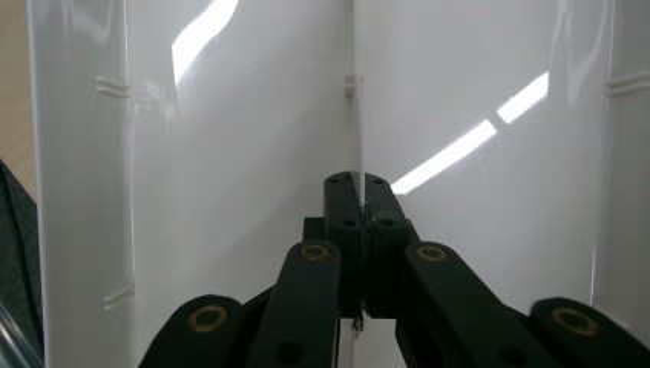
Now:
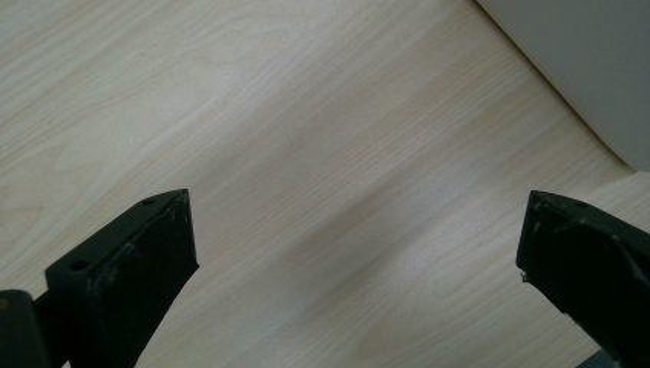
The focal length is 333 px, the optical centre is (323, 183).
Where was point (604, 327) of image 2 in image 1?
on the gripper
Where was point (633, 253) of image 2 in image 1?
on the gripper
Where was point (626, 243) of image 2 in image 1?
on the gripper
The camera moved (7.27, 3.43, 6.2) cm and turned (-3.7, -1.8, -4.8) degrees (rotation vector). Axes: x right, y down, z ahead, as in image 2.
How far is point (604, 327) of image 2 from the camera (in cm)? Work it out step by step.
Match in image 1: it moves with the camera, so can't triangulate
Estimated depth ~ 6.7 cm
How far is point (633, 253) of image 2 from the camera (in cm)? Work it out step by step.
Match in image 1: it moves with the camera, so can't triangulate
Estimated depth ~ 6.1 cm
